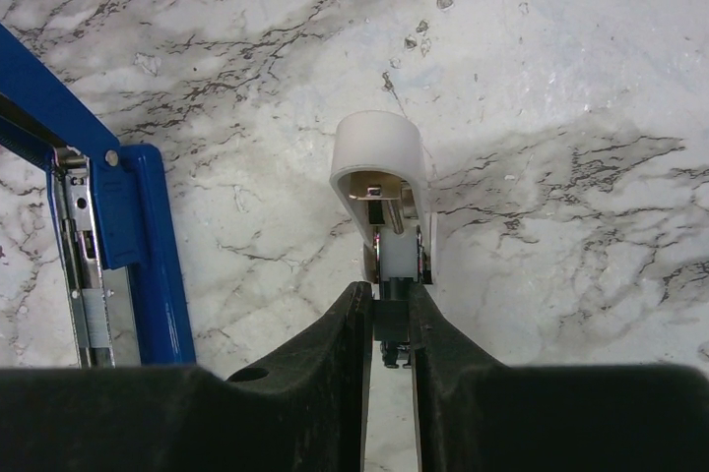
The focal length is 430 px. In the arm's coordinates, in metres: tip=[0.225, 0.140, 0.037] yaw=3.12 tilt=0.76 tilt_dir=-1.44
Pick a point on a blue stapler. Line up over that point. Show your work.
Blue stapler: at (105, 176)
Where the gripper would land: (391, 291)
Error right in the image ≈ -0.105 m
Error up in the image ≈ 0.042 m
Image right, in the arm's axes = (cos(yaw), sin(yaw)) = (cos(3.12), sin(3.12)) = (-1.000, 0.022)
Image up, in the arm's axes = (-sin(yaw), cos(yaw)) = (-0.022, -1.000)
Move = error right × image right + error up × image up = -0.105 × (-1.000, 0.022) + 0.042 × (-0.022, -1.000) = (0.104, -0.044) m
Goal = tip + move = (0.225, 0.140) + (0.104, -0.044) = (0.329, 0.096) m
Distance to move = √(0.104² + (-0.044)²) = 0.113 m
Lined up to begin with (within 0.02 m)? 0.113 ≥ 0.02, so no
